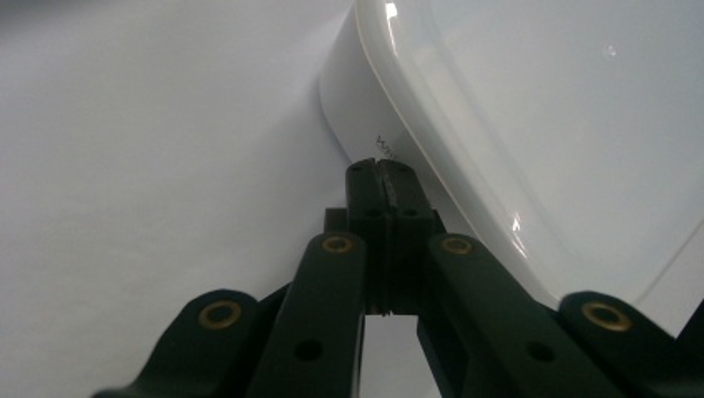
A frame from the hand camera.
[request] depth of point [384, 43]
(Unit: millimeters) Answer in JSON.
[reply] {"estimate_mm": 94}
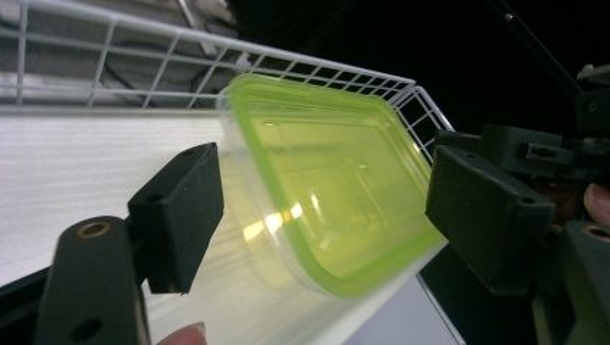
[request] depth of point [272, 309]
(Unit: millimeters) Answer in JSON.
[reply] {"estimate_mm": 155}
